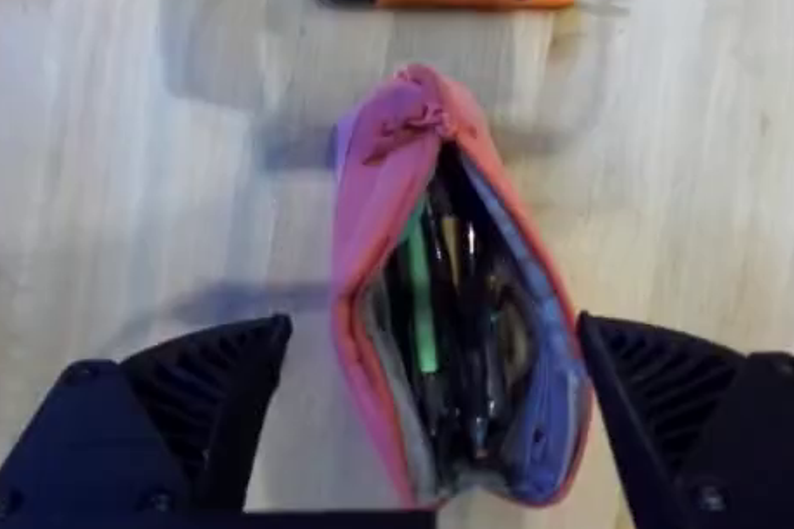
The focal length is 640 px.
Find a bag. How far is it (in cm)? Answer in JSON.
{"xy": [465, 432], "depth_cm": 33.4}
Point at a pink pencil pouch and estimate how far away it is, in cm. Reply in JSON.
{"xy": [411, 132], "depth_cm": 27.3}
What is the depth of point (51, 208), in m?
0.328
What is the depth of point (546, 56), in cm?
36.9
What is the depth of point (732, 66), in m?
0.390
